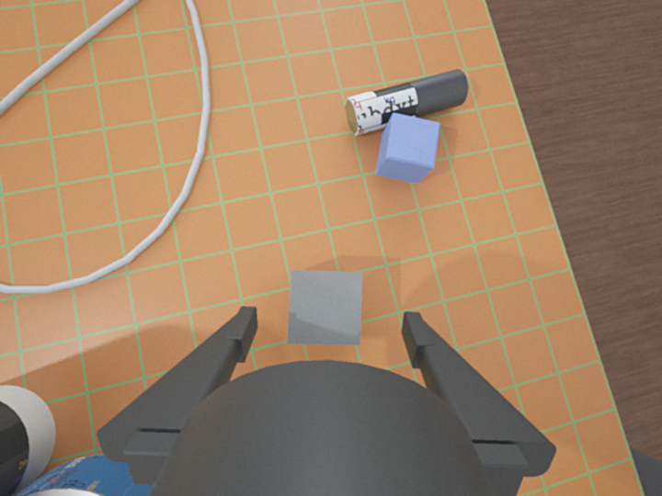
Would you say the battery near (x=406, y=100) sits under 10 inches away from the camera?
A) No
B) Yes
B
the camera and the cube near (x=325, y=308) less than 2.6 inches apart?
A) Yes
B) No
B
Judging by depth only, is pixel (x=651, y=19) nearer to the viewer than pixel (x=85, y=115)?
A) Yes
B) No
B
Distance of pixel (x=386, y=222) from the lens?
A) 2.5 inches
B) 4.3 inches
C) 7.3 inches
C
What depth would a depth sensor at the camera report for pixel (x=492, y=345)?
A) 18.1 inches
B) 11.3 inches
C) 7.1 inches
C
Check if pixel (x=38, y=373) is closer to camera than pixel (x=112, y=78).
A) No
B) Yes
B
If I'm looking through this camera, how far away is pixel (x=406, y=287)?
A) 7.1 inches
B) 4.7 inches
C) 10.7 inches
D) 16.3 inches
A
